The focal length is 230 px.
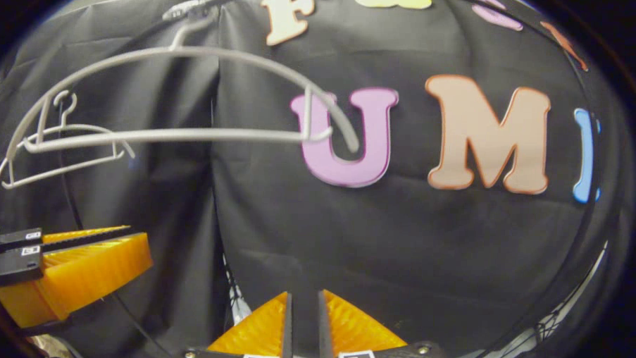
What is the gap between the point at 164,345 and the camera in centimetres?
55.8

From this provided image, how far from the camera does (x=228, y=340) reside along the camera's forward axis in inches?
2.69

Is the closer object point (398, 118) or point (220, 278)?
point (398, 118)

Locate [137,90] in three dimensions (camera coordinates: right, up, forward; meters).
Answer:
(-0.549, 0.343, 0.481)

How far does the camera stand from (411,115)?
488 millimetres

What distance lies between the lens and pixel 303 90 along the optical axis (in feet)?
2.053

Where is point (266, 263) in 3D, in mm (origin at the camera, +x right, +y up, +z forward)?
(-177, -333, 715)

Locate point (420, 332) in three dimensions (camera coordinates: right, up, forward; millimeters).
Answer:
(359, -559, 519)

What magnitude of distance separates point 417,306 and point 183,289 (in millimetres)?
817

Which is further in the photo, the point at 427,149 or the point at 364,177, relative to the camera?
the point at 364,177

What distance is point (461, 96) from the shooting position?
396mm

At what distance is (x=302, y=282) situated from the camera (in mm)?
671

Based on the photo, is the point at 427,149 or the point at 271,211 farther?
the point at 271,211

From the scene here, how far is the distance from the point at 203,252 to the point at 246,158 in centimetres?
42.2

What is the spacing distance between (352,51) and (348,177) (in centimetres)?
40.7

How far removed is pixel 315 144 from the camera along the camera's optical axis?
25.23 inches

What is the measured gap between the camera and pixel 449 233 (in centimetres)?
49.0

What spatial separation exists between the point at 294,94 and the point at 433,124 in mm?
410

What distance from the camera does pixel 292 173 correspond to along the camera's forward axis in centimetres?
67.7

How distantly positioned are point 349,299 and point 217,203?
600mm

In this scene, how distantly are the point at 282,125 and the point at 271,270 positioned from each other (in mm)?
554
